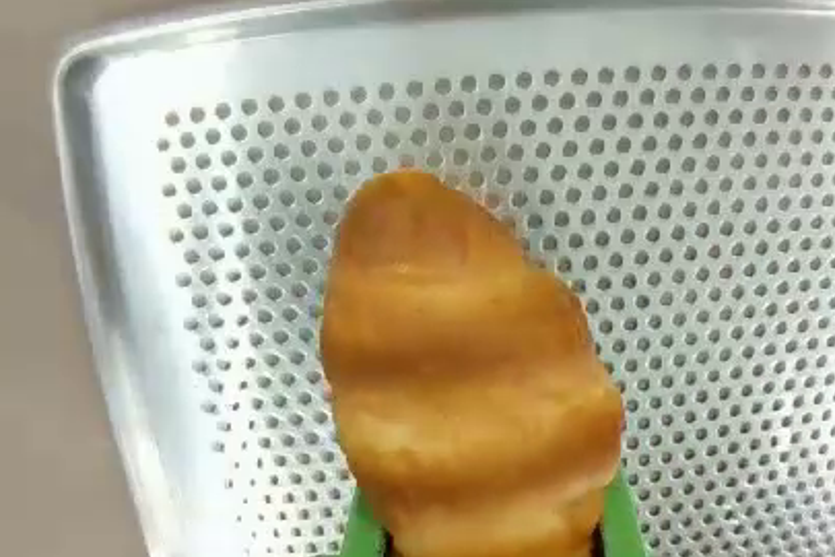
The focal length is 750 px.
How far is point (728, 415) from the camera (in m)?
0.246
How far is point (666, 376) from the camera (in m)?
0.241
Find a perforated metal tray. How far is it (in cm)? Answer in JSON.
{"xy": [732, 159], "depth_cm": 22.2}
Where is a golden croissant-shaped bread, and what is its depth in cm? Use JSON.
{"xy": [477, 403], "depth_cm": 10.8}
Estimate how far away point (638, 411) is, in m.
0.241
